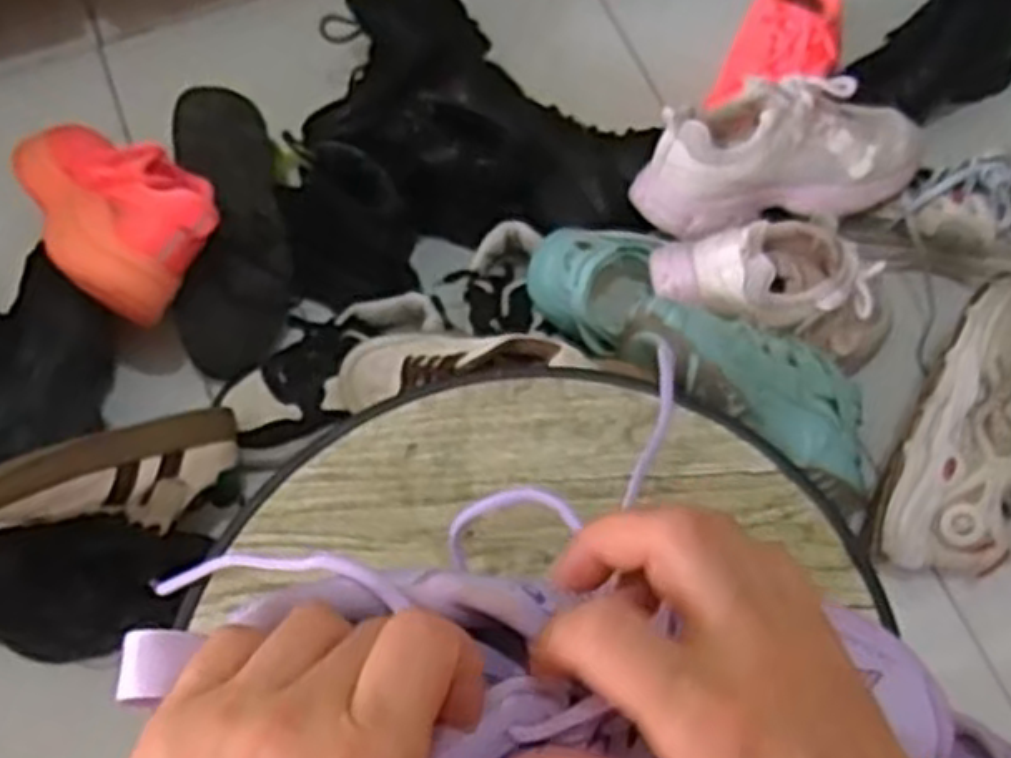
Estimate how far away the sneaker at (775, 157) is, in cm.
87.4
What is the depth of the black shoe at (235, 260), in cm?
91.8
